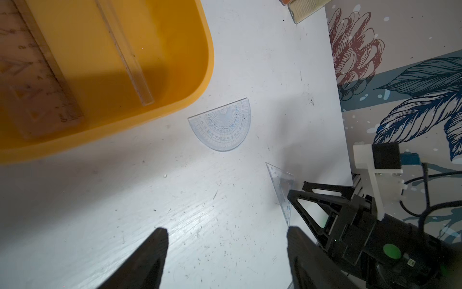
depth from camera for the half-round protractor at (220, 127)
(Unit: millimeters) Somewhere near 215 millimeters.
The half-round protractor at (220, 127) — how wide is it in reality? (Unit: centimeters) About 5.6 centimeters.
